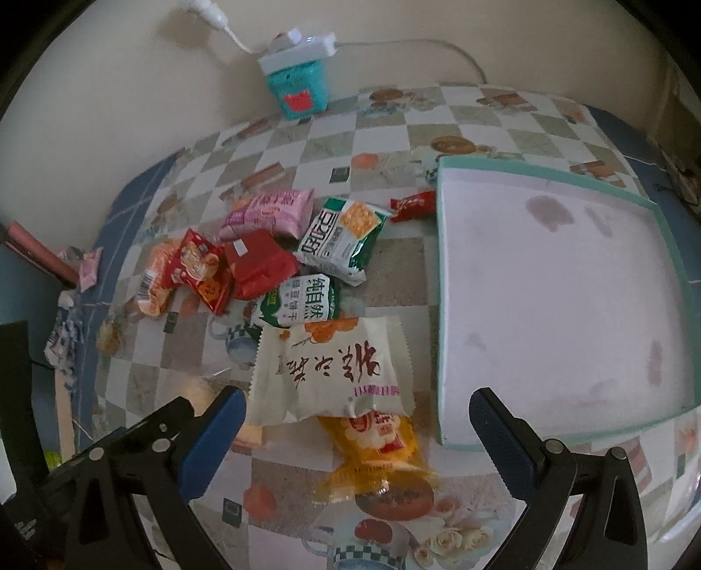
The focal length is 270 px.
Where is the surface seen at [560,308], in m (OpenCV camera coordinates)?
(0.159, 0.000, 0.165)

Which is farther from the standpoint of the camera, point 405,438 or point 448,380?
point 448,380

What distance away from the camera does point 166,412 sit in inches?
4.71

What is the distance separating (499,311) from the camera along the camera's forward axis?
0.579 feet

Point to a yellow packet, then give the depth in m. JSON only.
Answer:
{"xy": [377, 443], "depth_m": 0.124}

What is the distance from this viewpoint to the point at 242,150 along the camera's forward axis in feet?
1.122

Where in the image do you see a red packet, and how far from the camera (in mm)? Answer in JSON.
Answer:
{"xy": [260, 263], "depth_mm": 180}

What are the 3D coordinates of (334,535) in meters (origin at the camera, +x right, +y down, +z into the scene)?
(-0.015, 0.162, 0.142)

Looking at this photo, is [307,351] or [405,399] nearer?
[405,399]

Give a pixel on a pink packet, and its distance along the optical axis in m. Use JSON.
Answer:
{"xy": [271, 211], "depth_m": 0.217}

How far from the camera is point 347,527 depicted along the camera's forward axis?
0.144 meters

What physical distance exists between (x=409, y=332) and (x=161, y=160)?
0.669m

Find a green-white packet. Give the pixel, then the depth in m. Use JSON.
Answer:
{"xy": [302, 303], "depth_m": 0.187}

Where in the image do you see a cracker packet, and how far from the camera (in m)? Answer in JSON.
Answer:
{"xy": [344, 239], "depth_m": 0.200}

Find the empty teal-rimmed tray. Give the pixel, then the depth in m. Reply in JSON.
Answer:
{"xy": [439, 307], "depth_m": 0.191}

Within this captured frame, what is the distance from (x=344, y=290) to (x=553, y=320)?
167 mm

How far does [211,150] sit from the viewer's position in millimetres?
375

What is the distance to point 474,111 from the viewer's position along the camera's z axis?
0.895 ft

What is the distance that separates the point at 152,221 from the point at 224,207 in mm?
182

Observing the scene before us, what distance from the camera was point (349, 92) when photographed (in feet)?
1.143

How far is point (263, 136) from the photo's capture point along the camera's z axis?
34.5 cm

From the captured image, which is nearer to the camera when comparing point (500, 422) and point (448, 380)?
point (500, 422)
